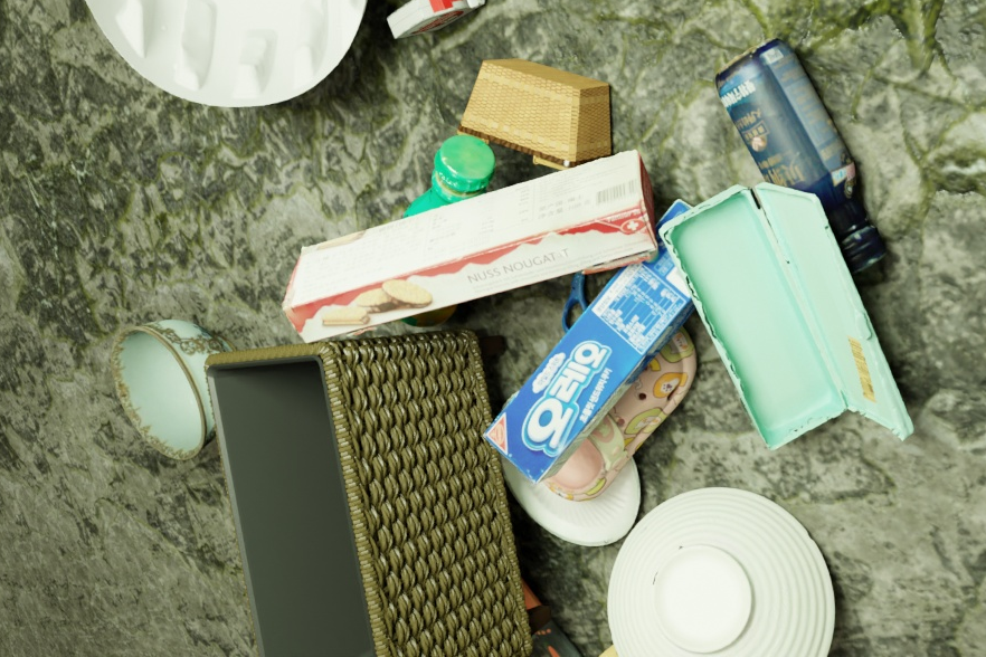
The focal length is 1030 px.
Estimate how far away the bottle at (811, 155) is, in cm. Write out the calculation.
Endpoints: (745, 53), (864, 269)
Physical size ≈ 16.2 cm
Size in pixels = √((864 − 745)² + (269 − 53)²) = 247 px
Depth = focal length × physical size ÷ size in pixels = 1030 × 16.2 ÷ 247 = 67.6 cm
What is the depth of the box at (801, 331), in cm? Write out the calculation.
Endpoints: (782, 186), (904, 439)
Physical size ≈ 18.6 cm
Size in pixels = √((904 − 782)² + (439 − 186)²) = 281 px
Depth = focal length × physical size ÷ size in pixels = 1030 × 18.6 ÷ 281 = 68.2 cm
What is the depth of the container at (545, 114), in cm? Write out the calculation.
Endpoints: (468, 98), (612, 139)
Physical size ≈ 11.4 cm
Size in pixels = √((612 − 468)² + (139 − 98)²) = 150 px
Depth = focal length × physical size ÷ size in pixels = 1030 × 11.4 ÷ 150 = 78.3 cm
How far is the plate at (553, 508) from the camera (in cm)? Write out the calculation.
Endpoints: (507, 486), (642, 489)
Physical size ≈ 11.9 cm
Size in pixels = √((642 − 507)² + (489 − 486)²) = 135 px
Depth = focal length × physical size ÷ size in pixels = 1030 × 11.9 ÷ 135 = 90.8 cm
